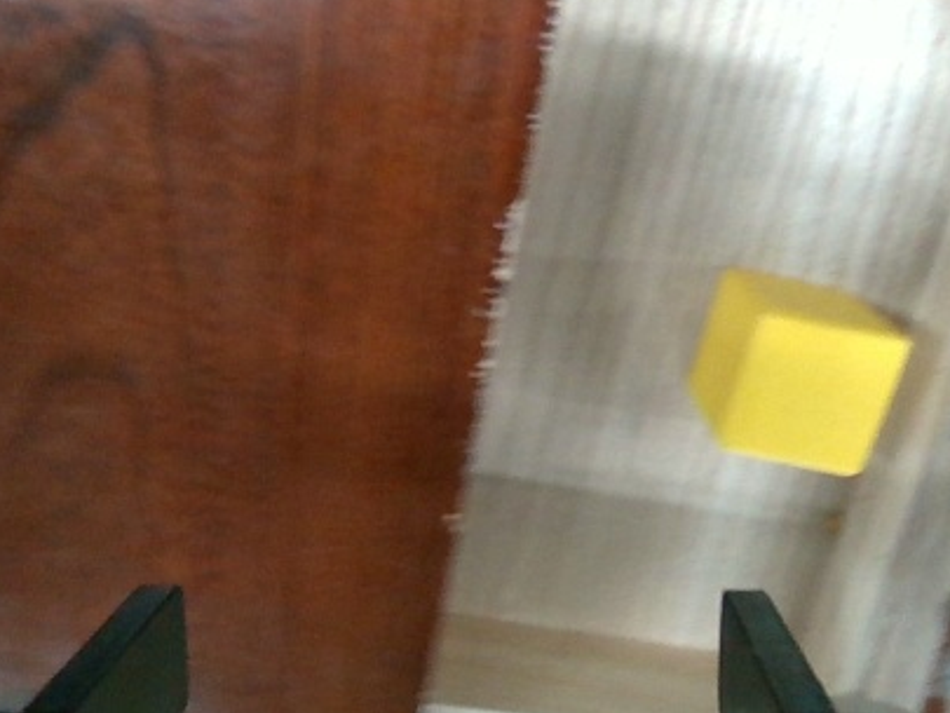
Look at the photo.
the yellow block forward distance from tips along the gripper's pointing direction (cm): 11.6
tool-frame planar end effector move to the yellow block (cm): 9.8 right, then 2.8 up
